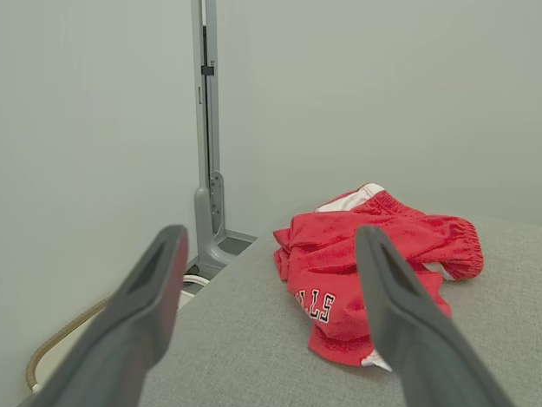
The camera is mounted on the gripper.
What distance separates the surface at 210,329 from the camera? A rough figure will do.
355 millimetres
At what distance from the camera does the surface at 212,199 appear? A rough figure will do.
1079 millimetres
Which is further off, the surface at 220,9 or the surface at 28,316?
the surface at 220,9
I want to know how far the surface at 507,198 is from the camera. A rough figure will do.
811 millimetres
